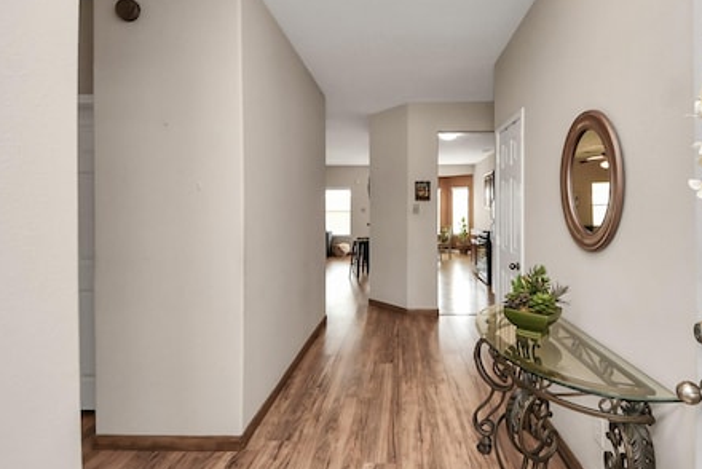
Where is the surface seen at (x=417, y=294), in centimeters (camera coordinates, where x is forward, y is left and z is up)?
(491, -89, -76)

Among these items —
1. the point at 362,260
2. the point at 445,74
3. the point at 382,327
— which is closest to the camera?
the point at 445,74

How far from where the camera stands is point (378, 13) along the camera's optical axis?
2.63 metres

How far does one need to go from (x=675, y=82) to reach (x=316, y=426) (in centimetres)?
243

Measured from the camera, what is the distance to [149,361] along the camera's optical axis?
2281mm

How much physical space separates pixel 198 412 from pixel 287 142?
1925mm

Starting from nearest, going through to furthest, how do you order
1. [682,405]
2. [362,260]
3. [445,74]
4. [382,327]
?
[682,405], [445,74], [382,327], [362,260]

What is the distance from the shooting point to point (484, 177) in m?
9.20

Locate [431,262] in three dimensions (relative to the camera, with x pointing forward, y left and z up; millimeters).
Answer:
(4905, -1076, -355)

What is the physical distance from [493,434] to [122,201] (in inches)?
92.3

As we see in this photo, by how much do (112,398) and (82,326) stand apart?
756mm

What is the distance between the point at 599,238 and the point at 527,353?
0.60 m

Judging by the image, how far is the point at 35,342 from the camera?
78cm

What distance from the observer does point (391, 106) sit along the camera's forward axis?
5.07 metres

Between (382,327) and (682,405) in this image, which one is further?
(382,327)

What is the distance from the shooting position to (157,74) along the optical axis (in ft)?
7.29

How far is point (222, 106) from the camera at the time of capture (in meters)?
2.20

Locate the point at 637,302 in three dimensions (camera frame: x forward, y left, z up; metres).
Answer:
(1.31, -1.06, -0.25)

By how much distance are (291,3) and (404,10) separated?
75cm

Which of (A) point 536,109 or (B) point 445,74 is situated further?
(B) point 445,74

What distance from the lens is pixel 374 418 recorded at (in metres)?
2.47

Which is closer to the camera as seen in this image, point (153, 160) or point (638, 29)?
point (638, 29)

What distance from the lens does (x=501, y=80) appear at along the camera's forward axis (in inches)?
127
